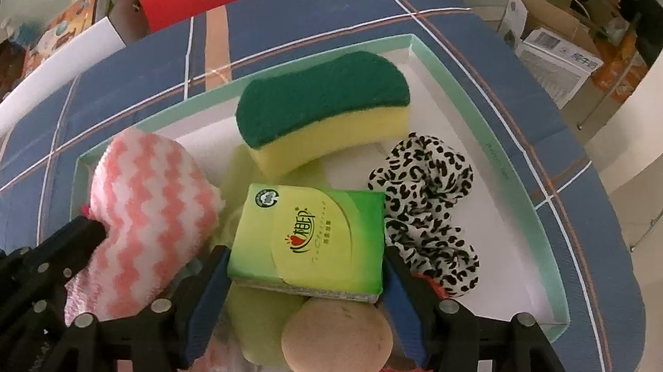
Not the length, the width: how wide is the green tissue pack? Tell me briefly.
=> Maybe 6.0 centimeters.
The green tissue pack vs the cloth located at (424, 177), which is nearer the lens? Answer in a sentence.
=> The green tissue pack is nearer the lens.
